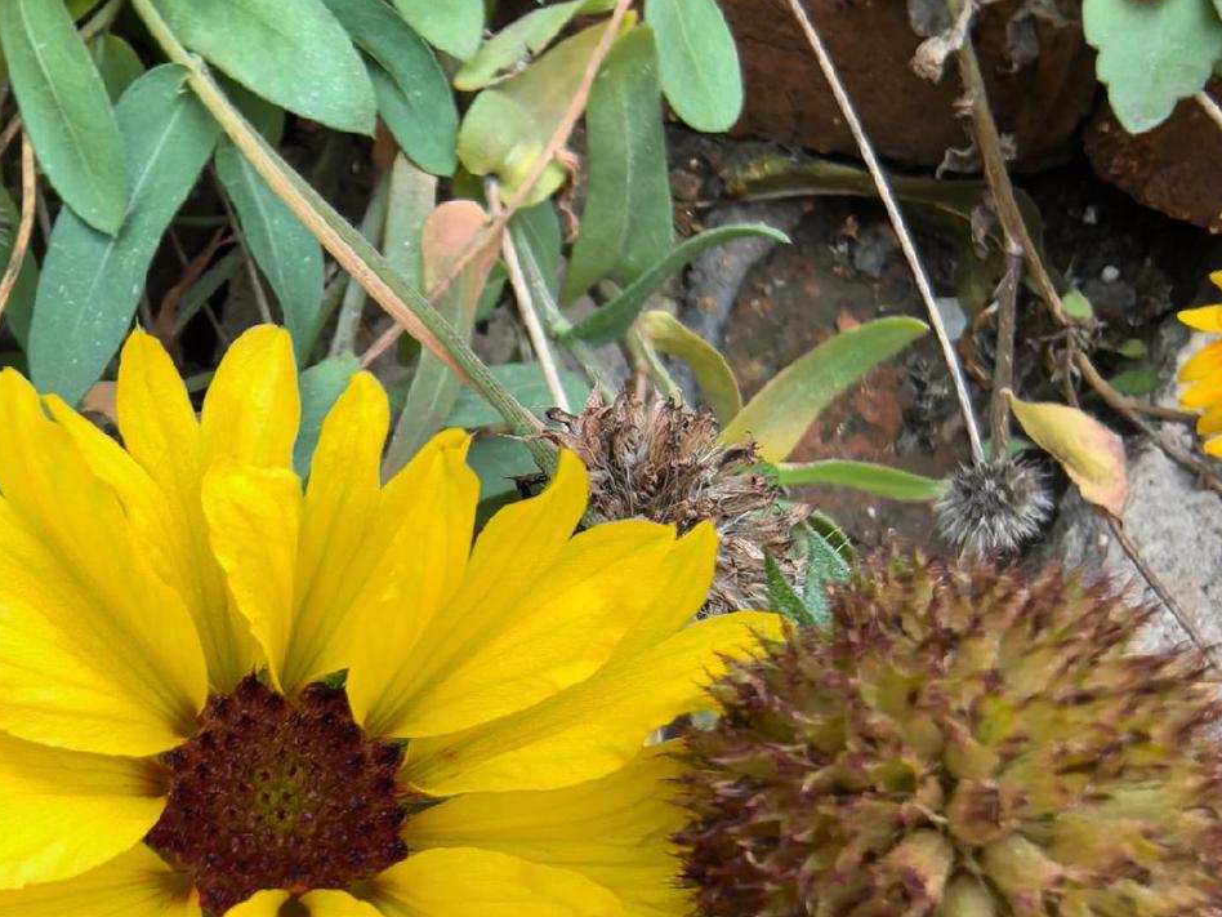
### Estimate how far from the lens the spot at (669, 654) is.
0.170m

### Say which is more distant from the camera: the dark red flower center or the fuzzy seed pod at pixel (967, 818).
the dark red flower center

### Which is nearer to the camera, would you say: the green stem at pixel (311, 200) or the spot at (141, 583)?
the spot at (141, 583)

### How far does the spot at (913, 906) lie from the point of view of this shot?
0.148m

### how far between the green stem at pixel (311, 200) and the fuzzy seed pod at pixel (967, 818)
0.087m

